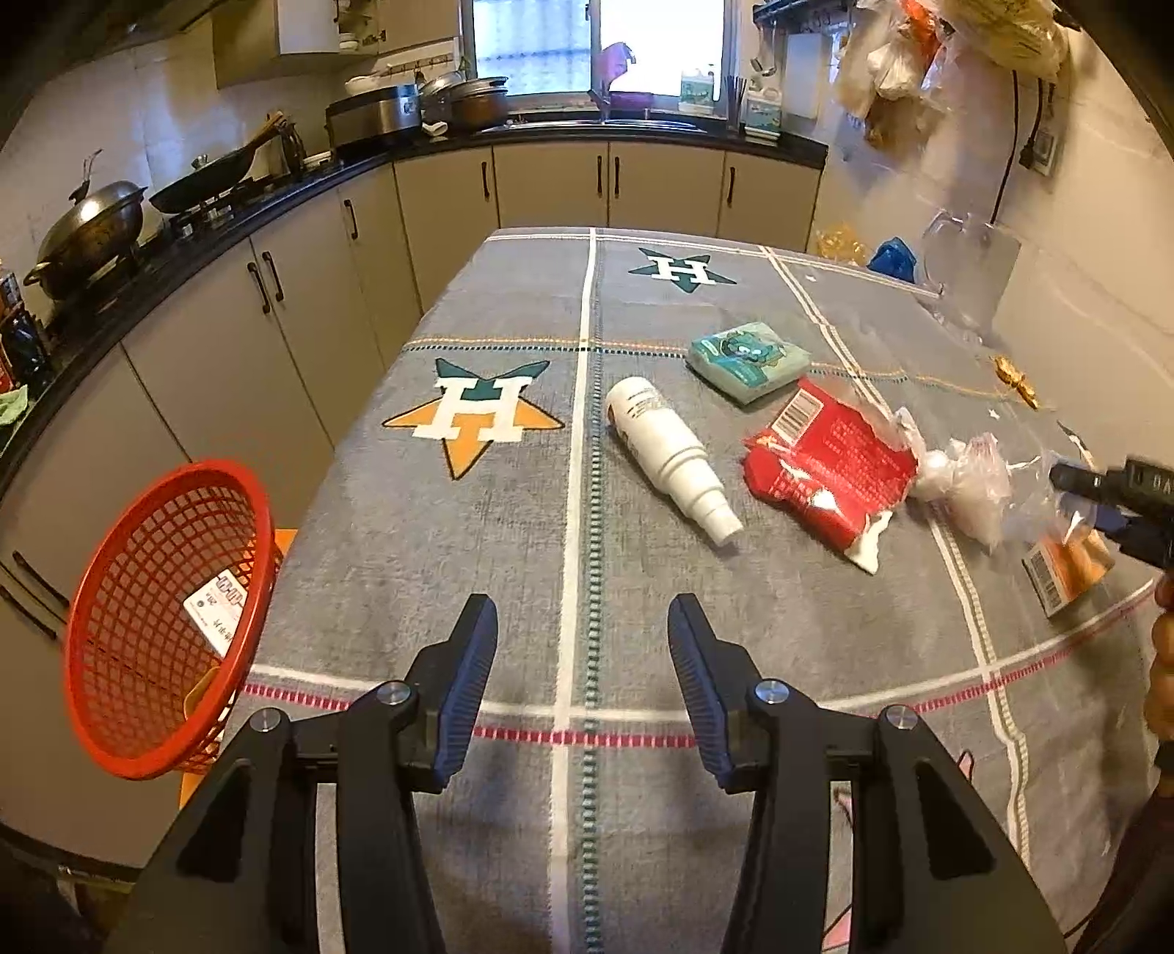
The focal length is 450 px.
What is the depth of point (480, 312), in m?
0.33
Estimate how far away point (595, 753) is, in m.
0.14
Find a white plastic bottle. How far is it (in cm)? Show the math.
Pixel: (658, 439)
Edge pixels: (649, 478), (700, 442)
Size in pixels = sqrt((700 - 649)^2 + (478 - 442)^2) = 62 px
Actual size ≈ 2.9 cm
Depth = focal length * actual size / size in pixels = 450 * 2.9 / 62 = 21.0 cm
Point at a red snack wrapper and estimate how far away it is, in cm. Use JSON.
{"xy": [821, 459], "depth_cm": 22.1}
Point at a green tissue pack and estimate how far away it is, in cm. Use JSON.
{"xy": [748, 362], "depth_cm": 25.6}
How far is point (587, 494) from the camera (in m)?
0.21
